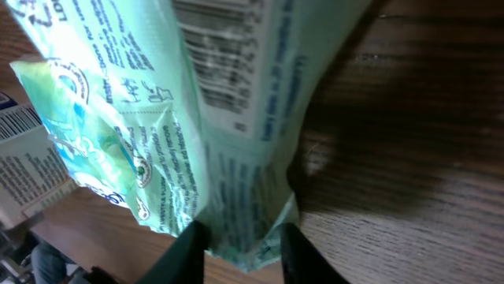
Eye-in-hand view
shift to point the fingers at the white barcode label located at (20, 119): Left by 11.2 cm, then up by 3.0 cm.
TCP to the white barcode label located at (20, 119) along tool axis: 4.3 cm.
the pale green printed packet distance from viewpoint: 7.7 cm.
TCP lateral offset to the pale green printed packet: Left by 2.4 cm.
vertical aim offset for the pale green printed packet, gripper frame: Up by 5.4 cm.
